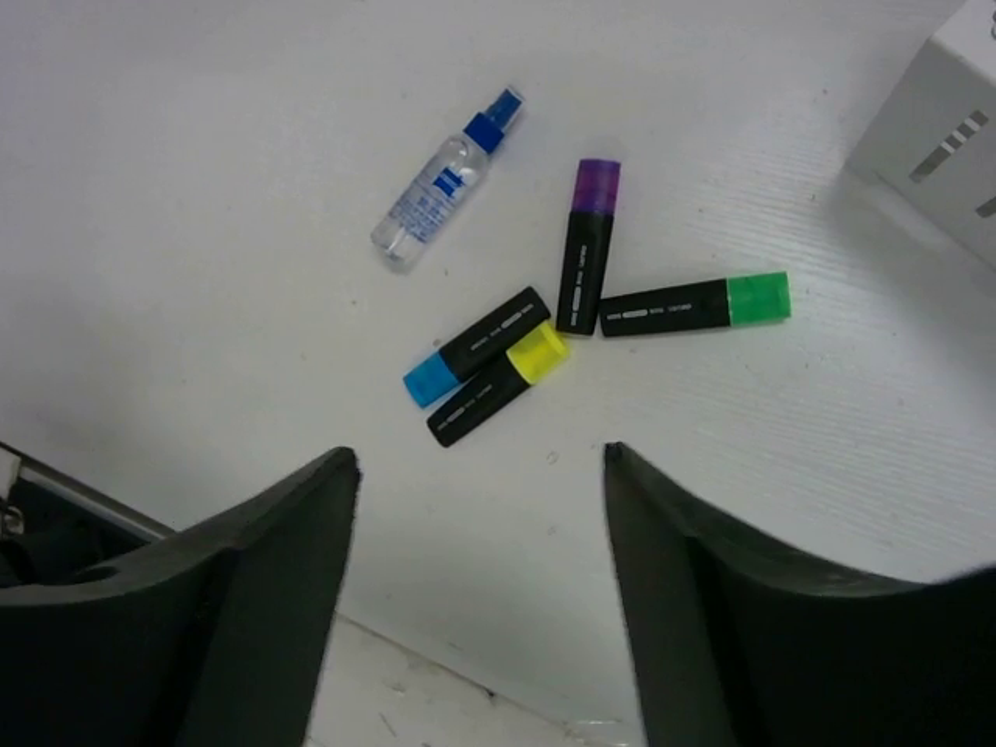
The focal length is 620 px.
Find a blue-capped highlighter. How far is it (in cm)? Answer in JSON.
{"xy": [478, 346], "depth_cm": 38.7}
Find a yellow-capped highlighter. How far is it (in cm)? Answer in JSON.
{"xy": [540, 350], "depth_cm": 37.5}
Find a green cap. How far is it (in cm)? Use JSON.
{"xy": [758, 296], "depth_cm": 33.5}
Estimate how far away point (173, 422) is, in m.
0.487
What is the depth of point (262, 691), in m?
0.091
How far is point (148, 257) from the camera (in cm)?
49.6
